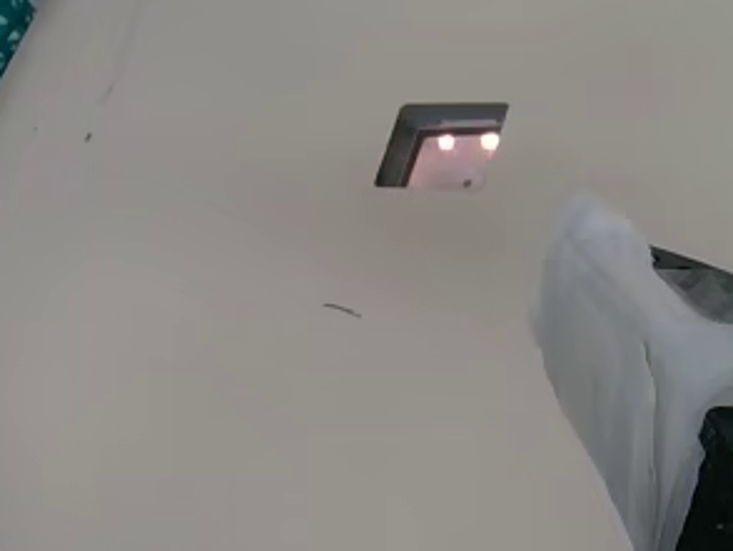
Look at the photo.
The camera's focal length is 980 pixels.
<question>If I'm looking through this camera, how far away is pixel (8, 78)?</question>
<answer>about 0.724 meters</answer>
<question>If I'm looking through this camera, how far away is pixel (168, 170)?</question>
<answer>about 0.594 meters</answer>
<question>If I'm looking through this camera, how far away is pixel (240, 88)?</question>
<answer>about 0.597 meters</answer>
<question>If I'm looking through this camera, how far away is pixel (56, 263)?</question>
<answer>about 0.602 meters</answer>
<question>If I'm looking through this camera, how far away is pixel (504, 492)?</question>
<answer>about 0.407 meters</answer>
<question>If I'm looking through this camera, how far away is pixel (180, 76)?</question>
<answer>about 0.629 meters</answer>
